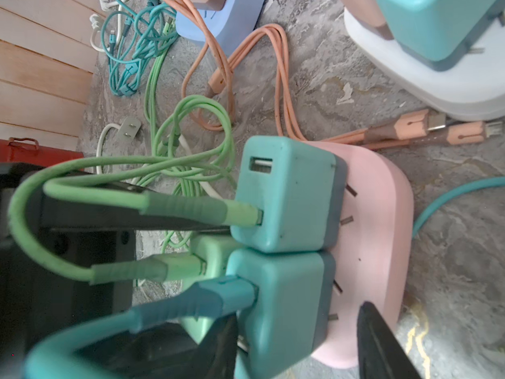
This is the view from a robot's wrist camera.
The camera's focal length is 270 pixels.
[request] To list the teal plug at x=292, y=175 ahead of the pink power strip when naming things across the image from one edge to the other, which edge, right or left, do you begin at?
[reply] Left.
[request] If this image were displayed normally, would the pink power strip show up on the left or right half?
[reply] Right.
